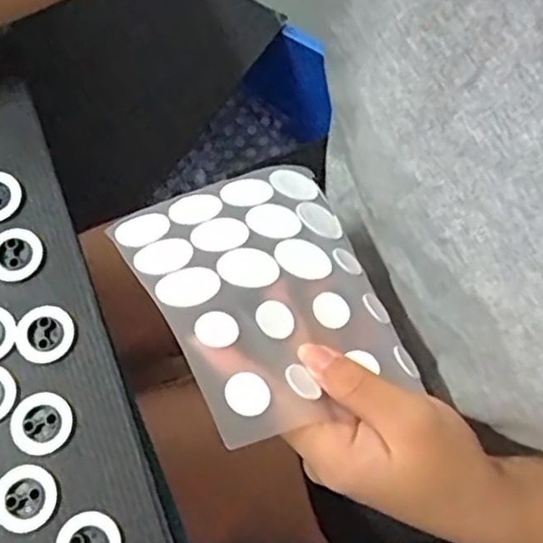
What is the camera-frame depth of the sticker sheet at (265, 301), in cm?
32.6
